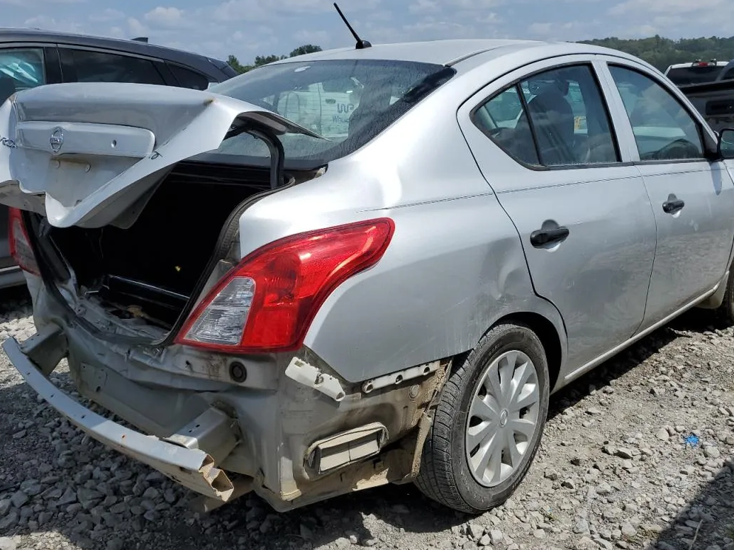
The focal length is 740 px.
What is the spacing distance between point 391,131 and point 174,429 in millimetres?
1151

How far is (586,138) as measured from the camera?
124 inches

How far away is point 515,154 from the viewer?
8.87 feet

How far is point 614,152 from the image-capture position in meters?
3.28

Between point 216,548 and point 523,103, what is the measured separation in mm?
1980

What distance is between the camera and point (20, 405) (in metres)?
3.62

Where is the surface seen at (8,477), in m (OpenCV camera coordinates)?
(-1.47, 0.83, 3.00)

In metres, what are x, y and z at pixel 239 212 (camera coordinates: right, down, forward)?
(-0.36, -0.17, 2.04)

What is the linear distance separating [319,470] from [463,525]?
0.81m

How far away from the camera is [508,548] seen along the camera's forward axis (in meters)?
2.57

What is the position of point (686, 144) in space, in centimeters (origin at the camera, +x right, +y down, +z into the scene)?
(167, -69, 387)

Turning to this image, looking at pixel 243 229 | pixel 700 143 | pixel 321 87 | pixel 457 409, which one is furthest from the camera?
pixel 700 143

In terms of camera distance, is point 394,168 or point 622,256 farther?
point 622,256

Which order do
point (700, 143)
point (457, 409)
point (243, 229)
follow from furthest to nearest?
point (700, 143)
point (457, 409)
point (243, 229)

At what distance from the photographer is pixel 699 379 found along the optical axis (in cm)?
399

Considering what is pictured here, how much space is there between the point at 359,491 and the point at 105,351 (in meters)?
1.11

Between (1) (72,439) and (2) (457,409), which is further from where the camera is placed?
(1) (72,439)

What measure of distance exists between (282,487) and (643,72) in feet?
9.18

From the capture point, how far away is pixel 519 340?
264 centimetres

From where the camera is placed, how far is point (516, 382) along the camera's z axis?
2702 millimetres

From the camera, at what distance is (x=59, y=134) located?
2.31m

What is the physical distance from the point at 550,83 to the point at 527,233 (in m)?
0.80

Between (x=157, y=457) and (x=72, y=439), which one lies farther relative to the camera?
(x=72, y=439)
